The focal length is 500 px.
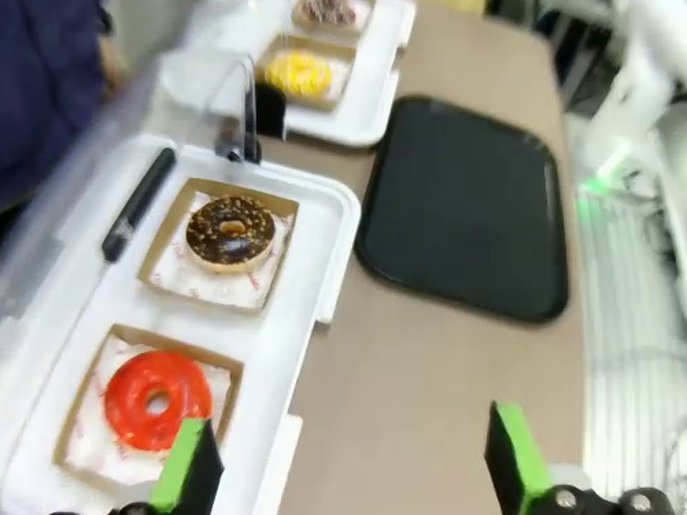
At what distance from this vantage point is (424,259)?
0.56 metres

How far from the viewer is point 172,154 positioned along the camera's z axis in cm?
32.0

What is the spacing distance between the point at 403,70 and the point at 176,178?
1.401 feet

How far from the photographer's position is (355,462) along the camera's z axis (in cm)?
41.5

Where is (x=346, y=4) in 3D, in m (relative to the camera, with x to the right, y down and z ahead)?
(0.010, -0.445, 0.800)

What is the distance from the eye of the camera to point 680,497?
21.65 inches

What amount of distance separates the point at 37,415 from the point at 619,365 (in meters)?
0.77

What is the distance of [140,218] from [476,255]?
1.315ft

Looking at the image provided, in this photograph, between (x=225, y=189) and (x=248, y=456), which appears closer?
(x=248, y=456)

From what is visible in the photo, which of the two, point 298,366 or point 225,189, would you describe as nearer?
point 298,366

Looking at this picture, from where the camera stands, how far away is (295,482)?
0.40 meters

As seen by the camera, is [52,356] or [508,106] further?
[508,106]

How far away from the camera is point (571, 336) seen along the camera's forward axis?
1.758ft

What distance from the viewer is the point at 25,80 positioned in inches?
17.75

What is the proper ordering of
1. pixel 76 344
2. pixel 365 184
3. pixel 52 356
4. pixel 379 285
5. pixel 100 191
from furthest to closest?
pixel 365 184
pixel 379 285
pixel 76 344
pixel 100 191
pixel 52 356

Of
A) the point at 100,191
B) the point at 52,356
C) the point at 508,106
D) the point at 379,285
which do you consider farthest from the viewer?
the point at 508,106

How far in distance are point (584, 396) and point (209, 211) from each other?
45.4 centimetres

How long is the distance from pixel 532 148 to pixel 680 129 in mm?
605

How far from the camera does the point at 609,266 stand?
0.79 meters

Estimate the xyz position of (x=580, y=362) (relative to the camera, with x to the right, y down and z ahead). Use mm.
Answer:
(272, 117, 517)

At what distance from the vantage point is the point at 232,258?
18.94 inches

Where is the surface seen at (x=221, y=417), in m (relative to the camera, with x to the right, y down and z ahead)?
(-0.106, 0.140, 0.411)

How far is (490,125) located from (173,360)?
0.57 m
